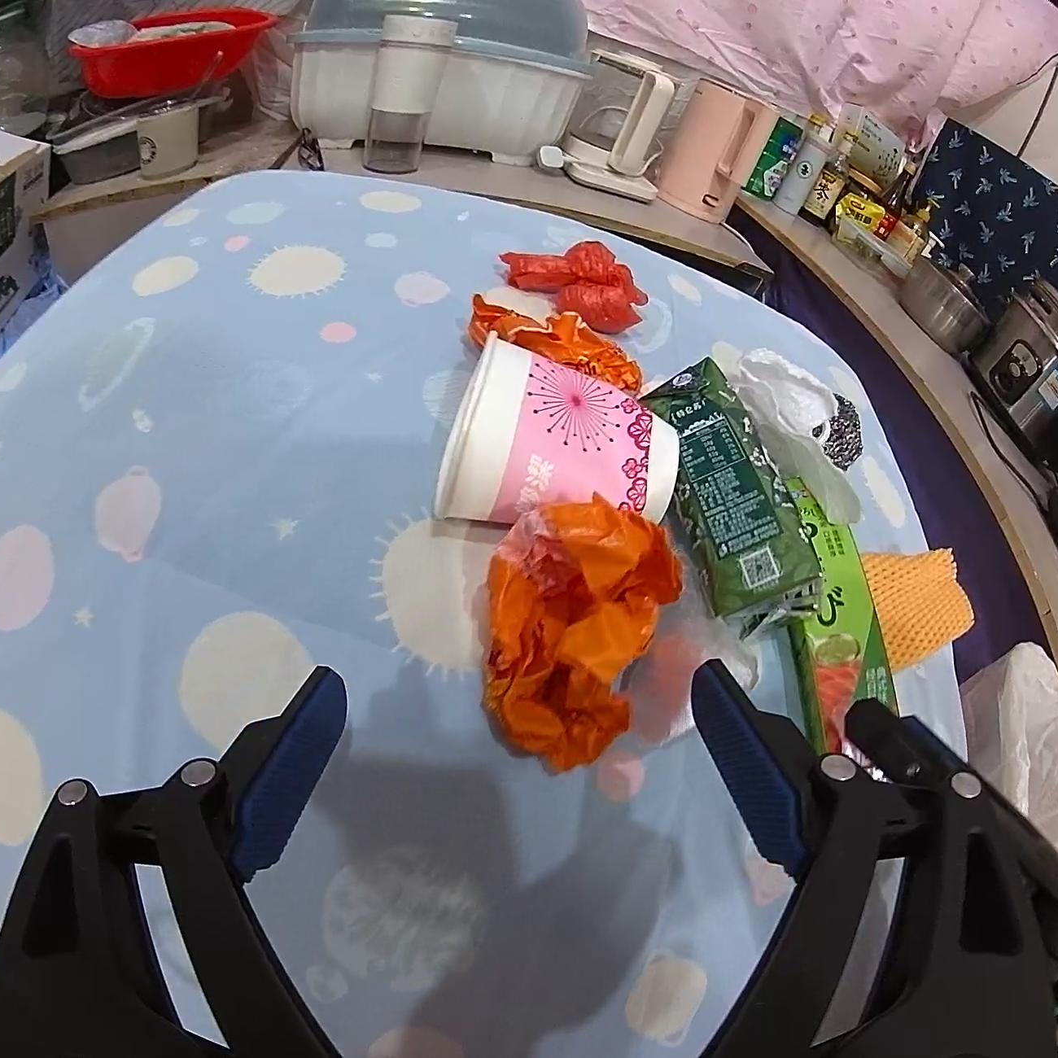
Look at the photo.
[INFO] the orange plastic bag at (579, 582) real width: 0.047 metres.
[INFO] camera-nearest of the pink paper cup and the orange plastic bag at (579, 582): The orange plastic bag.
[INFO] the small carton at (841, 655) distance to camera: 0.174 metres.
